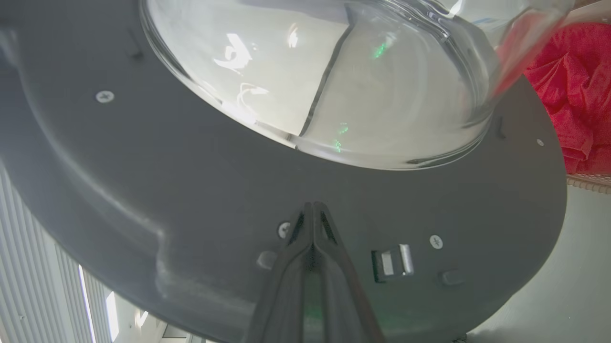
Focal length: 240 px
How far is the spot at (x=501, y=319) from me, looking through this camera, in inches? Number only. 16.8
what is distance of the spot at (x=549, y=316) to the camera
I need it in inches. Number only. 14.2
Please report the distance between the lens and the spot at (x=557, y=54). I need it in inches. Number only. 11.2
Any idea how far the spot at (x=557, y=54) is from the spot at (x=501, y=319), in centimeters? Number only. 46.8
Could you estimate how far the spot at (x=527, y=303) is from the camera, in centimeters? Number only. 39.8
